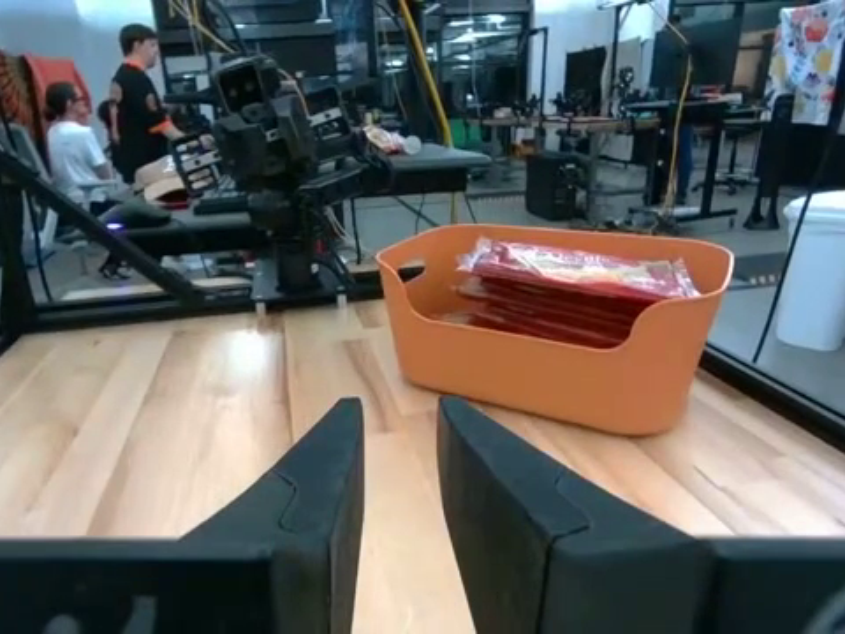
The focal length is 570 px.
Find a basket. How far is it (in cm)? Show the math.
Pixel: (611, 390)
Opposite edges: (390, 316), (704, 340)
Apparent span = √((704 - 390)² + (340 - 316)²) = 315 px
Actual span ≈ 24.3 cm
Distance from the camera = focal length · actual span / apparent span = 570 · 24.3 / 315 = 44.0 cm
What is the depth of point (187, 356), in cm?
62.8
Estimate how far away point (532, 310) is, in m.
0.50
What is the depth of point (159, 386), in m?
0.56
